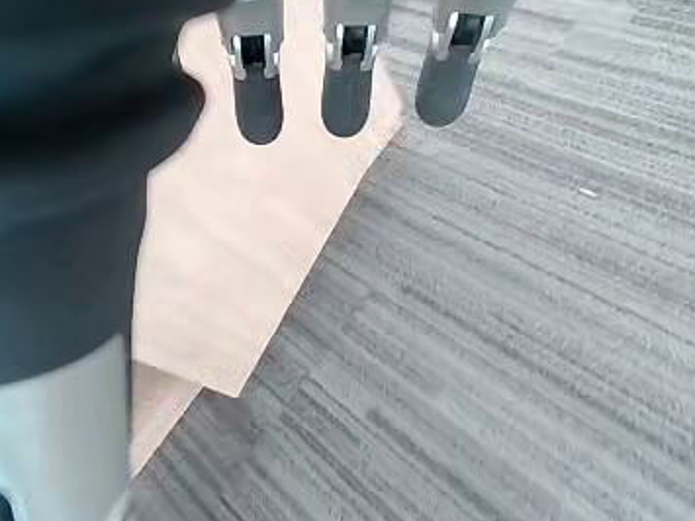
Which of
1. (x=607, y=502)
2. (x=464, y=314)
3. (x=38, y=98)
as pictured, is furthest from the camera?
(x=464, y=314)

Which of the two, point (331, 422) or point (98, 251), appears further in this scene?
point (331, 422)

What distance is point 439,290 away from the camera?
67.8 centimetres

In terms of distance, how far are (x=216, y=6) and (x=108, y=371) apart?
0.130 ft

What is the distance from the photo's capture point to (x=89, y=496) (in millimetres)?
67

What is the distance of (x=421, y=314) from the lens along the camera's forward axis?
675 millimetres

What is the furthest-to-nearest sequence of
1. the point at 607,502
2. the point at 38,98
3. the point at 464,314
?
the point at 464,314
the point at 607,502
the point at 38,98

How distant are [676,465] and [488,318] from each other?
19.1 centimetres

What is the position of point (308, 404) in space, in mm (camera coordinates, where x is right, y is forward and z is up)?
(-43, 681, -160)

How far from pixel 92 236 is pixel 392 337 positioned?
629 millimetres

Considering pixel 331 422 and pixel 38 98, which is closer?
pixel 38 98

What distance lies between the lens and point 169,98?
60mm

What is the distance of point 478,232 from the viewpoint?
69.0cm

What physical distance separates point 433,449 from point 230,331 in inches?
9.03

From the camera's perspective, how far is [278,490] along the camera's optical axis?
65.6cm

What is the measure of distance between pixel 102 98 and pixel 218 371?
59.1cm

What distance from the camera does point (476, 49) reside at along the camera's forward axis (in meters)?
0.161

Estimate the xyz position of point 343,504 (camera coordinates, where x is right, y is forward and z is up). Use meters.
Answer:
(-0.004, 0.630, -0.250)

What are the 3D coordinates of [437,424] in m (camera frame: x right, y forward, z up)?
(0.086, 0.626, -0.161)

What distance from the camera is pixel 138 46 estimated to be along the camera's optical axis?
0.054m

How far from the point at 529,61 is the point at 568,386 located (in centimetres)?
36.4

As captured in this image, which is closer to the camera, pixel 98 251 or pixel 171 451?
pixel 98 251

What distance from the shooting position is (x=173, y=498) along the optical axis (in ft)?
2.262
